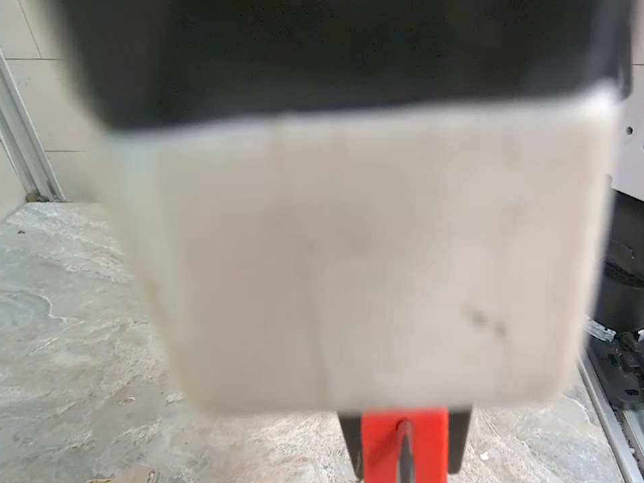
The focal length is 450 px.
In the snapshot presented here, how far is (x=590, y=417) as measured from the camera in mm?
343

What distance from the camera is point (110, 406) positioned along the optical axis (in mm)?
415

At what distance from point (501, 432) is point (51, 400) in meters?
0.388

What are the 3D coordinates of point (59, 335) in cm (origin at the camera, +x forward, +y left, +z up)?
(50.1, 25.9, -9.1)

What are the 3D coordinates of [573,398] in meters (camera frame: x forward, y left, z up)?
(0.360, -0.221, -0.130)

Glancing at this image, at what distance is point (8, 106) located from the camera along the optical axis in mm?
736

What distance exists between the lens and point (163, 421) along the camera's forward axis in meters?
0.395

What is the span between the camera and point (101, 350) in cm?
47.4

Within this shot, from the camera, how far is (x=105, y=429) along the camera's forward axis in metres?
0.395

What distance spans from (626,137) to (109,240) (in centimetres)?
60.2

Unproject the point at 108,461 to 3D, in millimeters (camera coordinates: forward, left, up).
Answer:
(370, 162, -161)

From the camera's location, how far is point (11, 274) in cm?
59.8

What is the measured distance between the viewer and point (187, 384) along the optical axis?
45mm

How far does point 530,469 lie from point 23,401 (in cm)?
43.0

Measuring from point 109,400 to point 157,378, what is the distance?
0.129 feet

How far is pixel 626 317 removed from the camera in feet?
1.260
